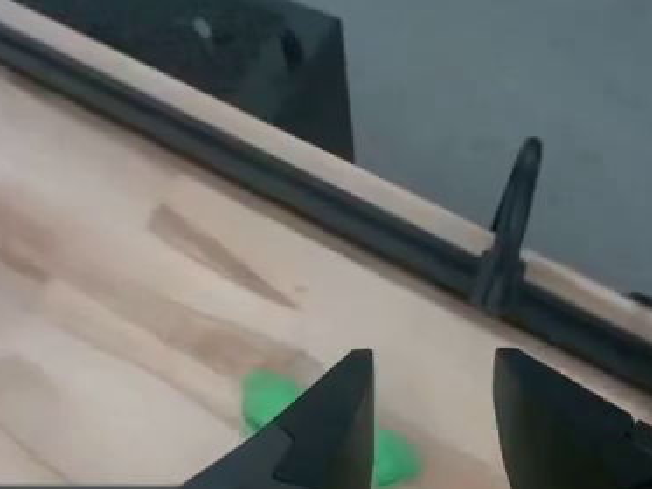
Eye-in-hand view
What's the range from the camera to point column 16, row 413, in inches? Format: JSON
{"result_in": 11.8}

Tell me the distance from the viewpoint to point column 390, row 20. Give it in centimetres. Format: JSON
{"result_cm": 146.2}

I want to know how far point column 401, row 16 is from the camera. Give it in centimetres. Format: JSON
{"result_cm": 146.2}

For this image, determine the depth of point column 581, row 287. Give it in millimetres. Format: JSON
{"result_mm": 279}

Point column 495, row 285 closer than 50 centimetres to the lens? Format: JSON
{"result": true}

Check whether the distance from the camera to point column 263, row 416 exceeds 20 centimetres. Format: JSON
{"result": true}

